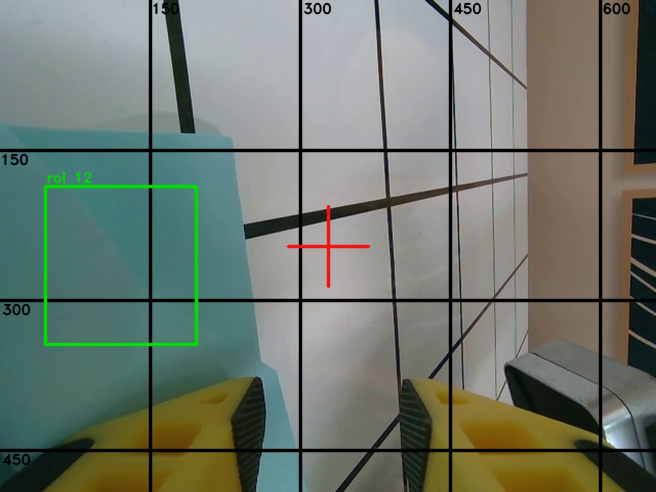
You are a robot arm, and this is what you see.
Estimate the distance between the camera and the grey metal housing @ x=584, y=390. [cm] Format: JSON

{"result_cm": 10.4}

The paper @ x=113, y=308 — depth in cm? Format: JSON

{"result_cm": 7.6}

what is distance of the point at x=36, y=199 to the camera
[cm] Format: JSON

{"result_cm": 6.5}

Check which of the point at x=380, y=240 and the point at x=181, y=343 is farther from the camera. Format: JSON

{"result": "point at x=380, y=240"}

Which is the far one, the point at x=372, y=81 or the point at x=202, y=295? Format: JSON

{"result": "point at x=372, y=81"}

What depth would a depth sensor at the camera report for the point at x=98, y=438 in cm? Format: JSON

{"result_cm": 6.5}

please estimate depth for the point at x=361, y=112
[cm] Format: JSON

{"result_cm": 15.5}

